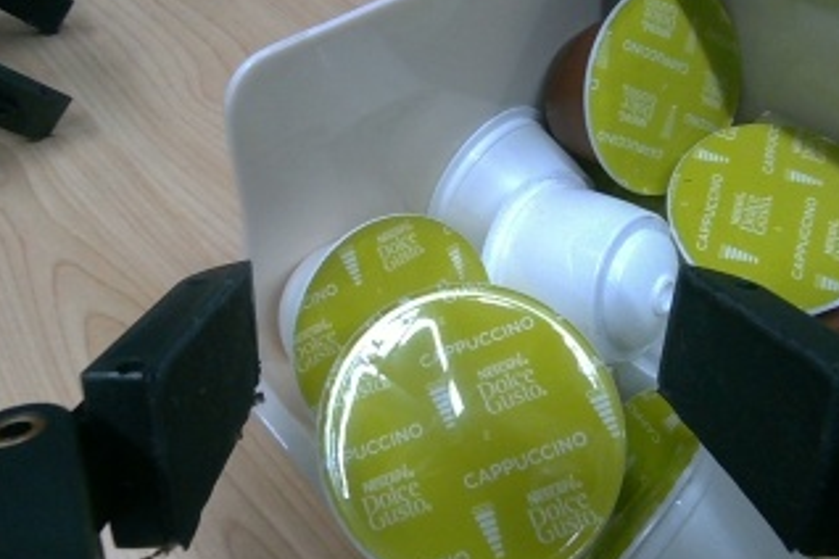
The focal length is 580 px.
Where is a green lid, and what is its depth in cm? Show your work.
Position in the image: (470, 436)
Edge pixels: (320, 437), (623, 437)
Apparent size = 623 - 320 = 303 px
Real size ≈ 5.2 cm
Distance = focal length * real size / apparent size = 580 * 5.2 / 303 = 10.0 cm
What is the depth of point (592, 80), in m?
0.137
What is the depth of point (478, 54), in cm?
14.0
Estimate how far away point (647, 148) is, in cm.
14.8
